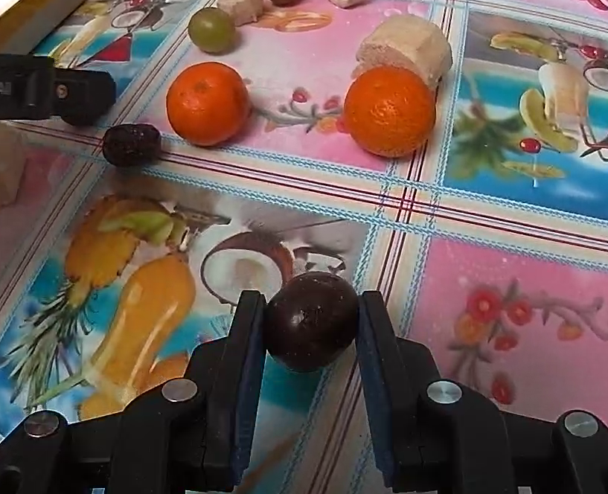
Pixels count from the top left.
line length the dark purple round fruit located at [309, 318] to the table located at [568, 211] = 11.2 cm
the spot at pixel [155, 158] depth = 19.1 cm
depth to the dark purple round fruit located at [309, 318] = 11.0 cm
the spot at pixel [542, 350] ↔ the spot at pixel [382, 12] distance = 19.0 cm
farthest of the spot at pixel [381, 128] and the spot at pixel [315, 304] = The spot at pixel [381, 128]
